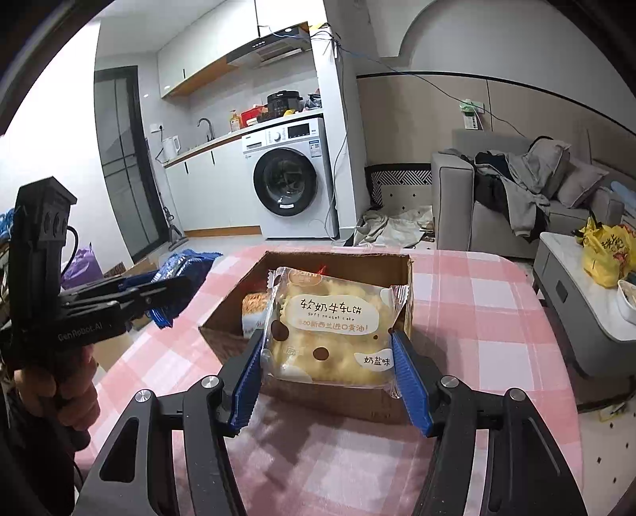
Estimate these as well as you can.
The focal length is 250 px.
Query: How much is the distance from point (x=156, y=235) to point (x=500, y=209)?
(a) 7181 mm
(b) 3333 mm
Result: (b) 3333 mm
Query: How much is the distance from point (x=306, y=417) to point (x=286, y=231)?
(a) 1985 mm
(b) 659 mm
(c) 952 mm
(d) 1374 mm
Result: (a) 1985 mm
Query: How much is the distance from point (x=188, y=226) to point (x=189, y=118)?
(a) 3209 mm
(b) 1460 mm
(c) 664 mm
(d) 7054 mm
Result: (b) 1460 mm
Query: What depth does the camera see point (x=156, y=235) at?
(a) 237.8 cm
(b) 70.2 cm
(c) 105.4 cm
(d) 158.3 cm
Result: (a) 237.8 cm
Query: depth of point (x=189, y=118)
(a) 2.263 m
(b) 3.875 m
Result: (a) 2.263 m
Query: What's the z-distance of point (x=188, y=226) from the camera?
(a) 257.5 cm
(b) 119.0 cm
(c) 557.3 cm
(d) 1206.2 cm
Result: (a) 257.5 cm
